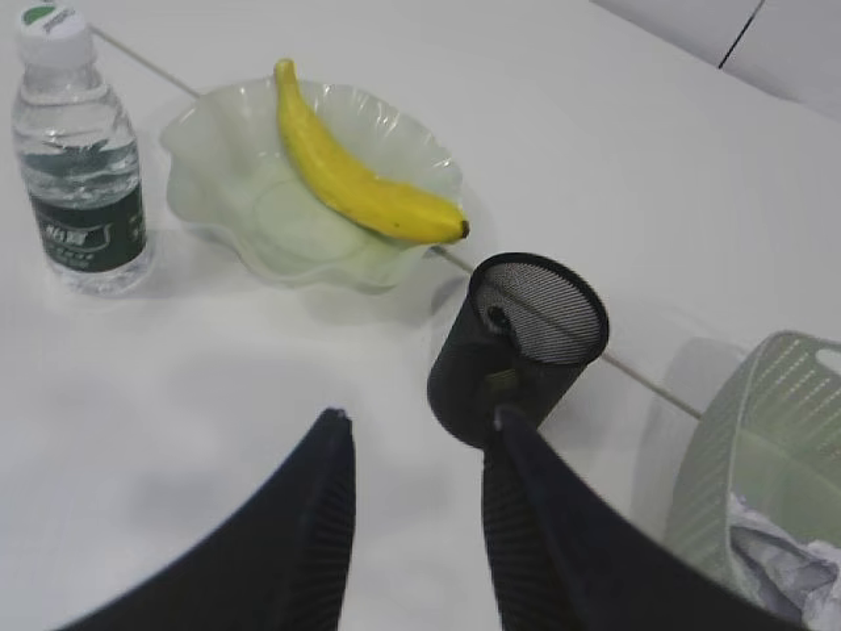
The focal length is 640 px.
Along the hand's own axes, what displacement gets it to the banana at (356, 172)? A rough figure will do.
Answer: Left 0.04m; down 0.05m; forward 0.39m.
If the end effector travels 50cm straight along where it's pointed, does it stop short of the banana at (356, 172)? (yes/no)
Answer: No.
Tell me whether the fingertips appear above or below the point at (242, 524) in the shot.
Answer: Above.
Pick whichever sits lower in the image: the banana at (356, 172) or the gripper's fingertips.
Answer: The gripper's fingertips.
